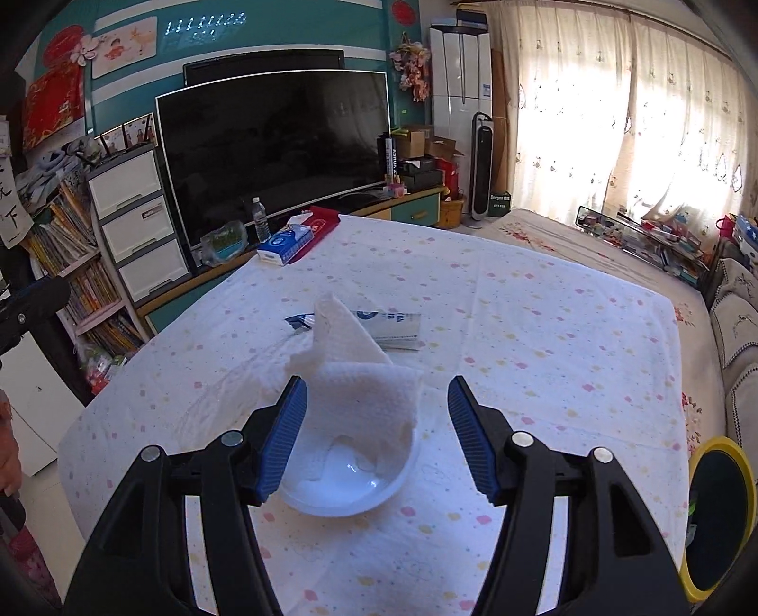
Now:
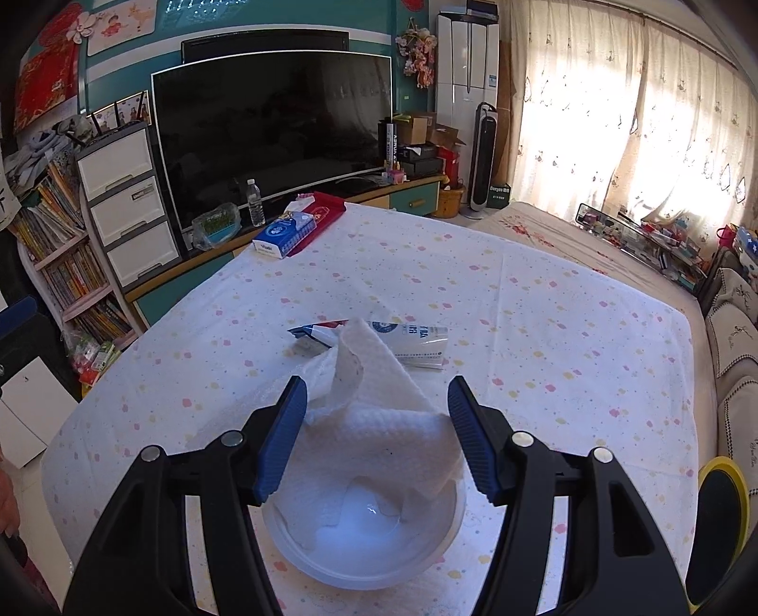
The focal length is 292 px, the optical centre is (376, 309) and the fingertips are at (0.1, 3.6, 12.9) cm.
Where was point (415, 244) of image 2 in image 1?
[401, 248]
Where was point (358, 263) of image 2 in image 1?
[349, 267]
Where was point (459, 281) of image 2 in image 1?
[439, 277]
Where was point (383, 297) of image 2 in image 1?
[370, 294]
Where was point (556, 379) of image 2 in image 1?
[528, 357]
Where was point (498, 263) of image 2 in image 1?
[476, 260]
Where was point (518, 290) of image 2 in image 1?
[495, 283]
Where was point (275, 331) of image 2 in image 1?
[276, 324]
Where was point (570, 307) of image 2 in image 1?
[545, 295]
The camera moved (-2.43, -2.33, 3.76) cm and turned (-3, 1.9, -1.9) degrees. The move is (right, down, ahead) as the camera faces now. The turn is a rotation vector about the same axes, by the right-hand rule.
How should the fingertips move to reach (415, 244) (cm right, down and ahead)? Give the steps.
Match in image 1: (401, 248)
Lens distortion: small
With the camera's turn undone = (401, 248) rotated by (3, -1.9, 1.9) degrees = (394, 233)
Parallax in x = 394 - 415 = -21 px
Pixels from centre = 394 - 376 = 18 px
Depth = (focal length * move right - pixels from centre * move ahead) / parallax = (292 * (-2.43) - 18 * 3.76) / (-21) = (-709.56 - 67.68) / (-21) = -777.24 / (-21) = 37.0 cm
Right of the camera ~ 5.1 cm
Down from the camera ~ -8.5 cm
From the fingertips = (right, down, depth) - fingertips = (5.1, -8.5, 37.0) - (0.1, 3.6, 12.9) = (5.0, -12.1, 24.1) cm
Between the fingers? no
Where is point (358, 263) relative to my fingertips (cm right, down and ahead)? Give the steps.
Match in image 1: (349, 267)
Lens distortion: small
With the camera's turn undone = (349, 267) rotated by (3, -1.9, 1.9) degrees = (341, 250)
Parallax in x = 341 - 358 = -17 px
Pixels from centre = 341 - 376 = -35 px
Depth = (focal length * move right - pixels from centre * move ahead) / parallax = (292 * (-2.43) - (-35) * 3.76) / (-17) = (-709.56 - (-131.6)) / (-17) = -577.96 / (-17) = 34.0 cm
Right of the camera = (x - centre x) * depth / focal length = (358 - 376) * 34.0 / 292 = -2.1 cm
Down from the camera = (y - centre y) * depth / focal length = (263 - 309) * 34.0 / 292 = -5.4 cm
From the fingertips = (right, down, depth) - fingertips = (-2.1, -5.4, 34.0) - (0.1, 3.6, 12.9) = (-2.2, -9.0, 21.1) cm
Between the fingers? no
